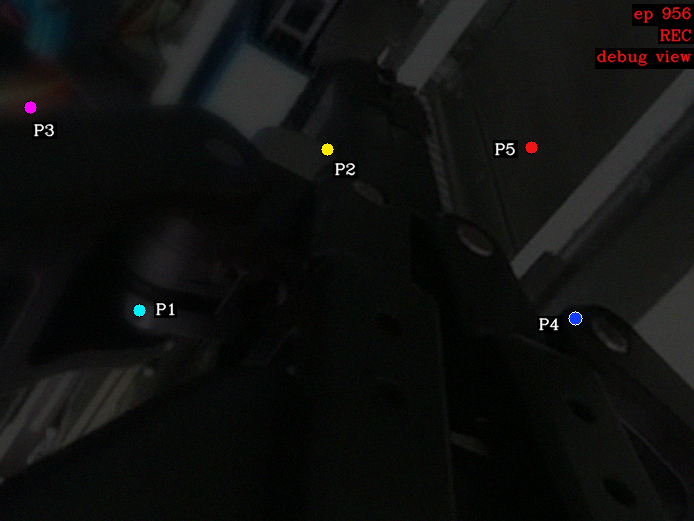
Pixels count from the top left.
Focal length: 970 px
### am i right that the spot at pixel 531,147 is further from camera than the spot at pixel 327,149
yes

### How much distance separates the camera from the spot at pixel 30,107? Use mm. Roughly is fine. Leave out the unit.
268

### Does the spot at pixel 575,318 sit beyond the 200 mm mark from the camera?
no

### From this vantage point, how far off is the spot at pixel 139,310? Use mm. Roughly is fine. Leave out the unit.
107

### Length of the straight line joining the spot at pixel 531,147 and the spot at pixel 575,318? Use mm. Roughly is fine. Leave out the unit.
156

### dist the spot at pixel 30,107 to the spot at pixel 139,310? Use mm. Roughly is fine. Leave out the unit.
181

